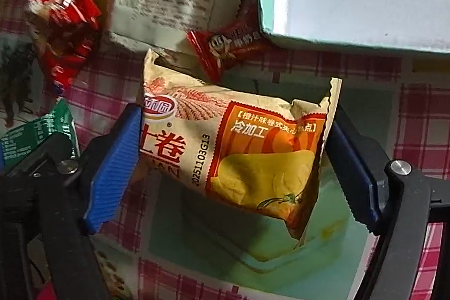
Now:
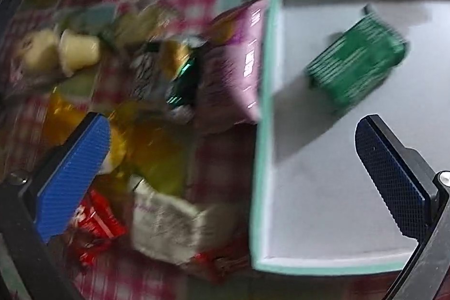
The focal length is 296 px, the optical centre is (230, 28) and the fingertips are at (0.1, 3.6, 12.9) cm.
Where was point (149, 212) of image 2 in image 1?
out of view
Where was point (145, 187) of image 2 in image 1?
out of view
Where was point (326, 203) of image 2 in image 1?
out of view
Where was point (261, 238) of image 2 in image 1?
out of view
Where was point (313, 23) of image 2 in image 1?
out of view
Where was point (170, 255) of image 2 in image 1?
[154, 42]
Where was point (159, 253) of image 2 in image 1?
[140, 41]
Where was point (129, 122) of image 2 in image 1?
out of view
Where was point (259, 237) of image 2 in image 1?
out of view
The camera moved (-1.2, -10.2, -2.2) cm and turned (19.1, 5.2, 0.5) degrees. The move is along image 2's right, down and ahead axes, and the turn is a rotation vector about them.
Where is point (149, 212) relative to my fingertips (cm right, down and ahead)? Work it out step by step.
In image 1: out of view, so can't triangulate
Estimated depth ≈ 17.8 cm
Right of the camera ≈ -5.8 cm
Down from the camera ≈ 13.3 cm
From the fingertips = (right, down, depth) - fingertips = (-5.8, 13.3, 17.8) - (0.1, 3.6, 12.9) = (-5.9, 9.7, 4.9) cm
Between the fingers? no
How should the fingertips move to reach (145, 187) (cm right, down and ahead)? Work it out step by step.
In image 1: out of view, so can't triangulate
Estimated depth ≈ 19.2 cm
Right of the camera ≈ -6.4 cm
Down from the camera ≈ 11.9 cm
From the fingertips = (right, down, depth) - fingertips = (-6.4, 11.9, 19.2) - (0.1, 3.6, 12.9) = (-6.5, 8.3, 6.3) cm
Between the fingers? no
